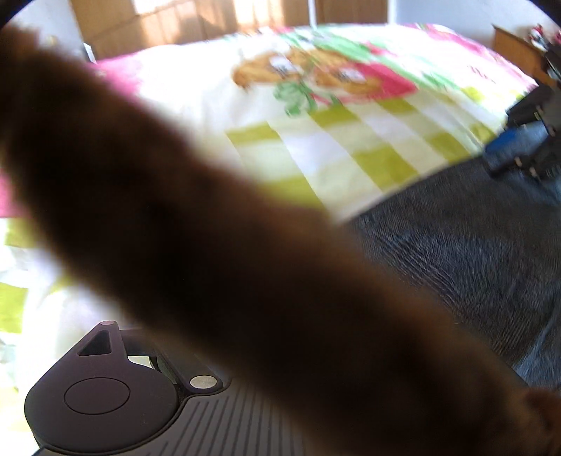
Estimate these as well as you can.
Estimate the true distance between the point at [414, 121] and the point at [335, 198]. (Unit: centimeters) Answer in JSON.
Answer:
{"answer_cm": 18.8}
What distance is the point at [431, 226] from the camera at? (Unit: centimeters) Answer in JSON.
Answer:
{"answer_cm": 19.3}
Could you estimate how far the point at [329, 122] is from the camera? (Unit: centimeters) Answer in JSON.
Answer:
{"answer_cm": 29.4}
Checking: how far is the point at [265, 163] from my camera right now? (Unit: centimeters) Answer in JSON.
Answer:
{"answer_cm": 25.4}
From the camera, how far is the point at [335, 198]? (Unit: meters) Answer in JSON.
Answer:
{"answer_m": 0.225}
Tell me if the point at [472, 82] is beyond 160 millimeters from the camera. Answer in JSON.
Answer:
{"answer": true}
